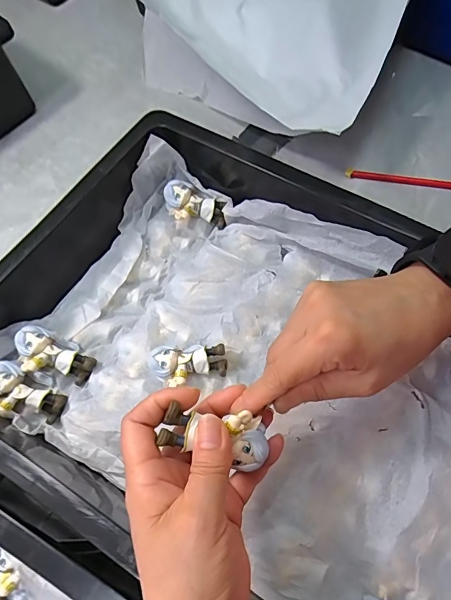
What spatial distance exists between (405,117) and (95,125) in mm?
368

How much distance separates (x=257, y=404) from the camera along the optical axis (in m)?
0.221

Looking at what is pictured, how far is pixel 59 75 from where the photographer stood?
0.619 m

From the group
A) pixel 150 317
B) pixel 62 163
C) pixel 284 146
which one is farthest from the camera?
pixel 62 163

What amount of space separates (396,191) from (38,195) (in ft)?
1.311

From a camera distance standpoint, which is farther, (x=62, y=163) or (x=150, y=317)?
(x=62, y=163)

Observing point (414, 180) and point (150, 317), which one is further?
point (414, 180)

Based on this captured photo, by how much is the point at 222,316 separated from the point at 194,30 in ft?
1.014

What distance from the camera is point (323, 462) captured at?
271 millimetres

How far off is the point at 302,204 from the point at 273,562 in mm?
289

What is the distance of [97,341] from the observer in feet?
1.236

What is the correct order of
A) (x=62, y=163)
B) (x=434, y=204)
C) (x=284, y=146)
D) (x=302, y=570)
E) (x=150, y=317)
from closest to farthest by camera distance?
(x=302, y=570) → (x=150, y=317) → (x=434, y=204) → (x=284, y=146) → (x=62, y=163)

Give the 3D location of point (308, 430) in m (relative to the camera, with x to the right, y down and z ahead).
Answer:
(0.065, 0.102, 0.287)

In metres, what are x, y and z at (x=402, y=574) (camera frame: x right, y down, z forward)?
(0.122, 0.190, 0.230)

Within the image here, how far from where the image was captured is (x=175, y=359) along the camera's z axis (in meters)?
0.326

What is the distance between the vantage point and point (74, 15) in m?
0.676

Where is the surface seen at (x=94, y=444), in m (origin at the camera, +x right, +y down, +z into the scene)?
(-0.101, 0.118, 0.318)

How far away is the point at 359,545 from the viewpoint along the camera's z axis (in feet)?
0.805

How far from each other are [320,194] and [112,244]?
0.199 metres

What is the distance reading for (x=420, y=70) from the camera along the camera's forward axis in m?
0.494

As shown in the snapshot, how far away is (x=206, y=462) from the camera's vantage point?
0.193 metres

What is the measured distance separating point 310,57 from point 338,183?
0.381 feet

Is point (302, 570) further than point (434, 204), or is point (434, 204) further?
point (434, 204)
